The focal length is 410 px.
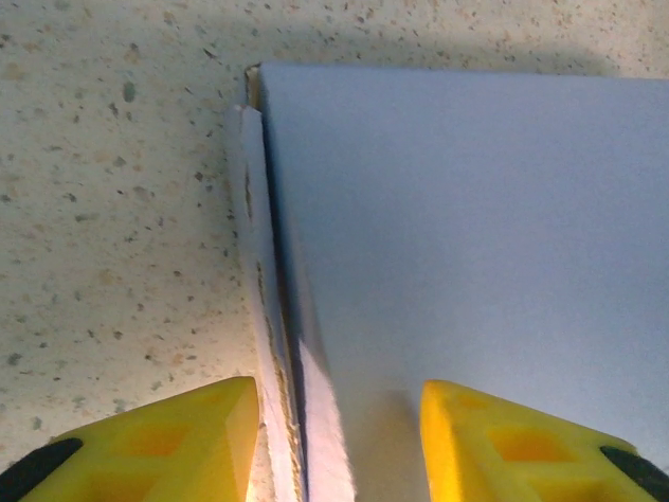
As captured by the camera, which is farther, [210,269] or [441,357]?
[210,269]

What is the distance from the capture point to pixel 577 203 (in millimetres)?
131

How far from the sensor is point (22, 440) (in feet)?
0.353

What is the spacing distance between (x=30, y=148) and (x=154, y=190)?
3.1cm

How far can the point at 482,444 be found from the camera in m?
0.064

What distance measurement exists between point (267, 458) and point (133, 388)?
0.050 meters

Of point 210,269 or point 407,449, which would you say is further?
point 210,269

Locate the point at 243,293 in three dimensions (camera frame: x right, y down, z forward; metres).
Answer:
(-0.029, 0.014, 0.132)

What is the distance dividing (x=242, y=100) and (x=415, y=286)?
7.9 cm

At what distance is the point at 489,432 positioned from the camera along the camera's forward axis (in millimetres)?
68

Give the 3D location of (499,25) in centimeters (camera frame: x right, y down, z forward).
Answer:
(7.2, -9.8, 17.7)

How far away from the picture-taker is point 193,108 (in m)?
0.123

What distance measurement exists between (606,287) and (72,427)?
0.164m

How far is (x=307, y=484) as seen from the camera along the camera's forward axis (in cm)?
10.9

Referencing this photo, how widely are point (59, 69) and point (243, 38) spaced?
0.173 ft

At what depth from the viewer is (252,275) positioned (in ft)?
0.401

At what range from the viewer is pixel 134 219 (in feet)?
0.385

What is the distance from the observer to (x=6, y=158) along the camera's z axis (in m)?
0.104

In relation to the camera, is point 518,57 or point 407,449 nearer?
point 407,449

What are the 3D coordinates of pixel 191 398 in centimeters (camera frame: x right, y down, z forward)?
(-2.7, 2.8, 7.8)

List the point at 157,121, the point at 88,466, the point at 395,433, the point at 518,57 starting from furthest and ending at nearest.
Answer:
the point at 518,57 > the point at 157,121 > the point at 395,433 > the point at 88,466

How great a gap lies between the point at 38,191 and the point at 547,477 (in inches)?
5.03

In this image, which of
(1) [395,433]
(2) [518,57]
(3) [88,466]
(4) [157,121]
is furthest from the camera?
(2) [518,57]
